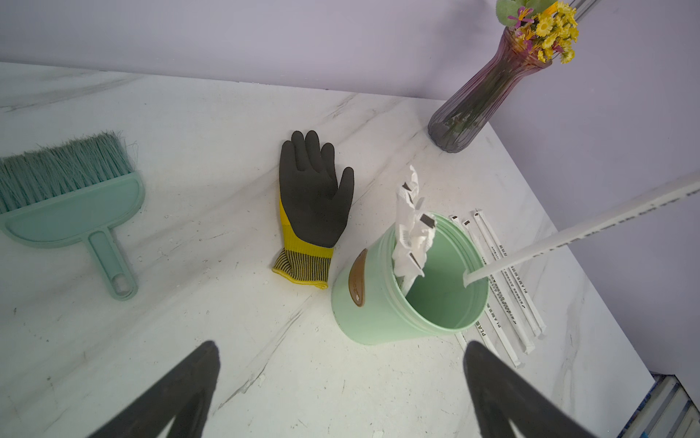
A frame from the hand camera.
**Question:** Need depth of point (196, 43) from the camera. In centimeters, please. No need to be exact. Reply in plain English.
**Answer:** In this image, the depth of point (196, 43) is roughly 39 cm.

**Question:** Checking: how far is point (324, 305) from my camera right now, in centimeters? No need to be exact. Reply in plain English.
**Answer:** In this image, the depth of point (324, 305) is roughly 32 cm.

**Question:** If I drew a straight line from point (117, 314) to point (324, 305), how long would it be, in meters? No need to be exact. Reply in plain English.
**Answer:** Measured in 3D, the distance from point (117, 314) to point (324, 305) is 0.22 m.

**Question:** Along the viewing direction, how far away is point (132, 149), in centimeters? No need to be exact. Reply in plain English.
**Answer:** From the viewpoint of this photo, point (132, 149) is 32 cm away.

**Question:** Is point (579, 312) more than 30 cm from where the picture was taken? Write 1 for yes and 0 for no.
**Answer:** 1

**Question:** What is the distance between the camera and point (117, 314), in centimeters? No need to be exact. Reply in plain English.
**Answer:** The distance from the camera to point (117, 314) is 25 cm.

